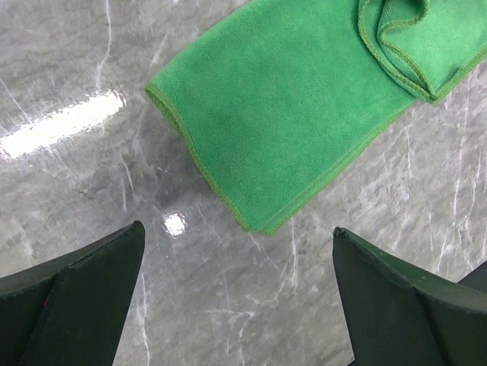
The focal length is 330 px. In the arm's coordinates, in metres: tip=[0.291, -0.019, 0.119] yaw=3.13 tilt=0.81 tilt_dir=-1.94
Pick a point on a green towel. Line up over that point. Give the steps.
Green towel: pixel (278, 96)
Where the gripper would land: (194, 198)
Error right in the picture ~ 0.064 m
Error up in the picture ~ 0.079 m
Picture right, in the arm's axes = (cos(yaw), sin(yaw)) = (cos(3.13), sin(3.13)) = (-1.000, 0.012)
Picture up, in the arm's axes = (-sin(yaw), cos(yaw)) = (-0.012, -1.000)
Move = error right * picture right + error up * picture up = 0.064 * (-1.000, 0.012) + 0.079 * (-0.012, -1.000) = (-0.065, -0.078) m
Goal = tip + move = (0.291, -0.019) + (-0.065, -0.078) = (0.226, -0.097) m
Length of the move = sqrt((-0.065)**2 + (-0.078)**2) = 0.102 m
Lined up before moving (within 0.02 m)? 0.102 >= 0.02, so no
